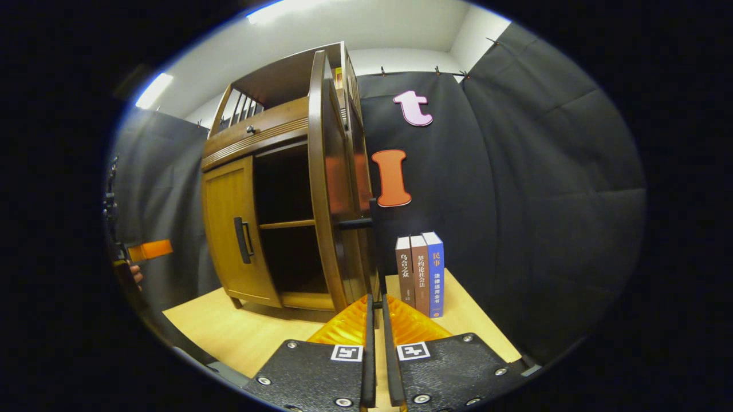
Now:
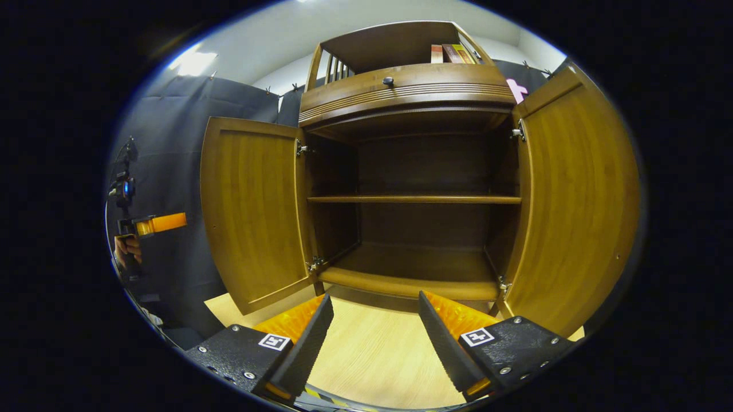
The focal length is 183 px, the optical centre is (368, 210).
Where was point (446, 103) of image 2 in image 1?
[285, 142]
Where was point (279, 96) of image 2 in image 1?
[209, 129]
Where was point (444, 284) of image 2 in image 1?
[322, 296]
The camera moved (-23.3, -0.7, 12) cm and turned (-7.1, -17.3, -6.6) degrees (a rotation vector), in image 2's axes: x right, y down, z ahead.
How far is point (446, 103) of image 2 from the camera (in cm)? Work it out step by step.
Match in image 1: (285, 142)
Lens distortion: too large to triangulate
Estimated depth ≈ 31.0 cm
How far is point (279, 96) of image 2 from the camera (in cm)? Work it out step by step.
Match in image 1: (209, 129)
Lens distortion: too large to triangulate
Estimated depth ≈ 119.0 cm
